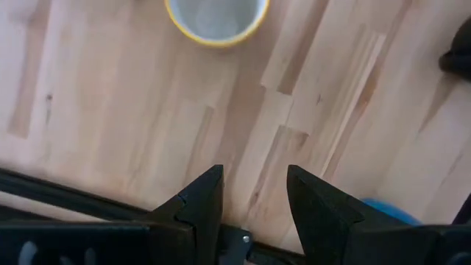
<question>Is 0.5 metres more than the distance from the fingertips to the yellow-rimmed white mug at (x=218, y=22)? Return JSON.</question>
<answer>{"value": true}</answer>
